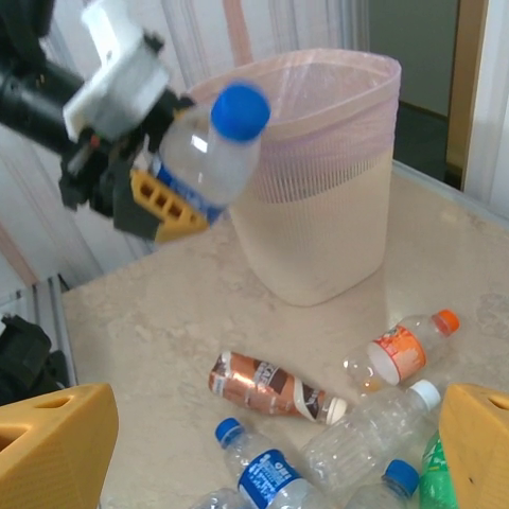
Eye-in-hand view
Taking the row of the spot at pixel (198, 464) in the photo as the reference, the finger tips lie above it.
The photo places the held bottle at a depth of 10 inches.
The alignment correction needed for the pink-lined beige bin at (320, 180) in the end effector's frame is 2 inches right and 3 inches down.
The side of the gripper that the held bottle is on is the left.
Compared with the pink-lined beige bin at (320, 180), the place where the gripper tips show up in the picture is lower.
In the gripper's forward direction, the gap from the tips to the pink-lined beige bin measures 16 inches.
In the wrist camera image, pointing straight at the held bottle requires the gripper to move up.
